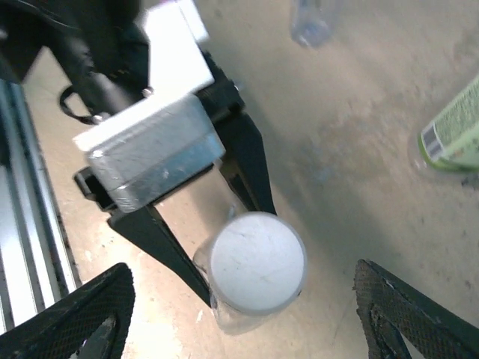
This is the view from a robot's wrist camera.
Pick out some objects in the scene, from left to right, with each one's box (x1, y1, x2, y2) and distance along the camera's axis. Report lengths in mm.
- clear plastic bottle: [193, 212, 307, 335], 111 mm
- clear plastic bottle: [290, 0, 344, 48], 366 mm

